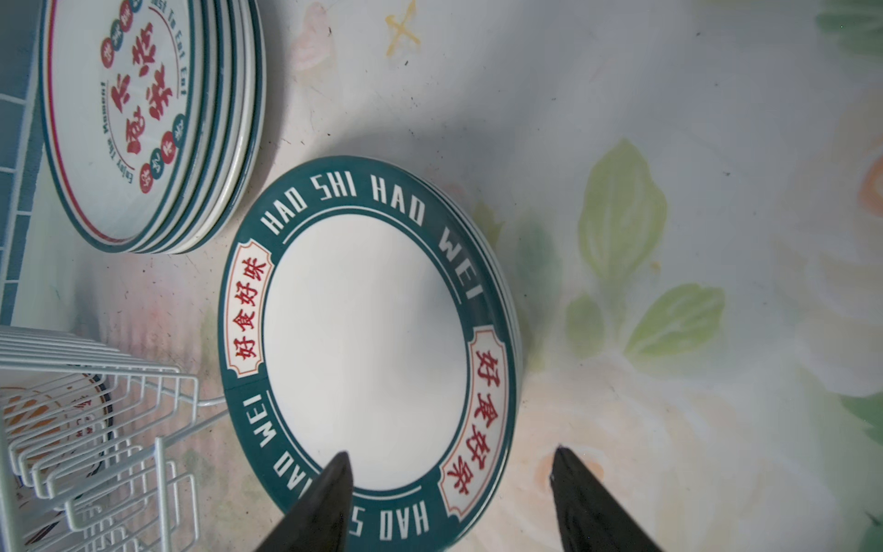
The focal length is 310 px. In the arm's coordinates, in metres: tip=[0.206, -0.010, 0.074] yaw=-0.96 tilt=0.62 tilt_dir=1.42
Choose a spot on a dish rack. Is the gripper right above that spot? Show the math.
Dish rack: pixel (99, 409)
Spot straight below the gripper: (484, 419)
Offset right in the image ~ -0.436 m
Offset up in the image ~ -0.079 m, after correcting for the viewing angle (in raw pixels, the point is above the landing spot)
Image right, in the arm's axes = (cos(yaw), sin(yaw)) = (cos(-0.96), sin(-0.96)) = (0.574, -0.819)
Image up, in the arm's axes = (-sin(yaw), cos(yaw)) = (0.819, 0.574)
Move = offset right * image right + offset up * image up = -0.436 * (0.574, -0.819) + (-0.079) * (0.819, 0.574) = (-0.315, 0.312) m
Target = tip + move = (0.206, -0.010) + (-0.315, 0.312) = (-0.109, 0.302) m
Distance to move = sqrt((-0.315)**2 + 0.312**2) = 0.443 m
Lined up (within 0.02 m)? 0.443 >= 0.02, so no
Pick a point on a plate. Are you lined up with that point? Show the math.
Plate: pixel (369, 351)
Spot straight below the gripper: (484, 419)
Offset right in the image ~ -0.070 m
Offset up in the image ~ 0.015 m
Image right, in the arm's axes = (cos(yaw), sin(yaw)) = (cos(-0.96), sin(-0.96)) = (0.574, -0.819)
Image up, in the arm's axes = (-sin(yaw), cos(yaw)) = (0.819, 0.574)
Move = offset right * image right + offset up * image up = -0.070 * (0.574, -0.819) + 0.015 * (0.819, 0.574) = (-0.028, 0.066) m
Target = tip + move = (0.206, -0.010) + (-0.028, 0.066) = (0.178, 0.056) m
Distance to move = sqrt((-0.028)**2 + 0.066**2) = 0.072 m
Lined up (within 0.02 m)? 0.072 >= 0.02, so no
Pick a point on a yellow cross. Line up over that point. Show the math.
Yellow cross: pixel (397, 27)
Spot straight below the gripper: (484, 419)
Offset right in the image ~ -0.058 m
Offset up in the image ~ 0.176 m
Image right, in the arm's axes = (cos(yaw), sin(yaw)) = (cos(-0.96), sin(-0.96)) = (0.574, -0.819)
Image up, in the arm's axes = (-sin(yaw), cos(yaw)) = (0.819, 0.574)
Move = offset right * image right + offset up * image up = -0.058 * (0.574, -0.819) + 0.176 * (0.819, 0.574) = (0.111, 0.149) m
Target = tip + move = (0.206, -0.010) + (0.111, 0.149) = (0.317, 0.139) m
Distance to move = sqrt(0.111**2 + 0.149**2) = 0.186 m
Lined up to begin with (within 0.02 m)? 0.186 >= 0.02, so no
